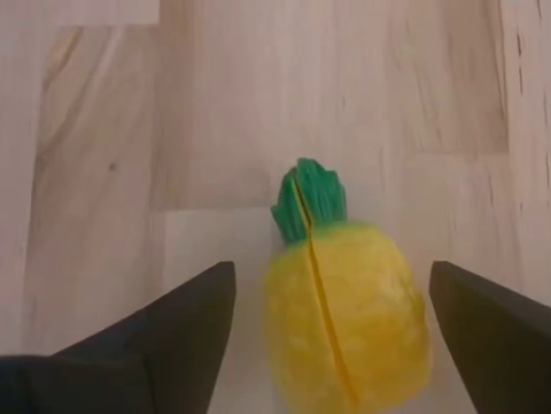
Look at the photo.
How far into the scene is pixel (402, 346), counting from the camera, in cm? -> 9.4 cm
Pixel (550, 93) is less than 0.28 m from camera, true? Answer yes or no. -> yes
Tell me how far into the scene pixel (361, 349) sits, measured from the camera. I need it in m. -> 0.092 m
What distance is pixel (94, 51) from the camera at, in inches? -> 6.3 in
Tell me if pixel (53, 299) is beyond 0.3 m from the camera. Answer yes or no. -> no
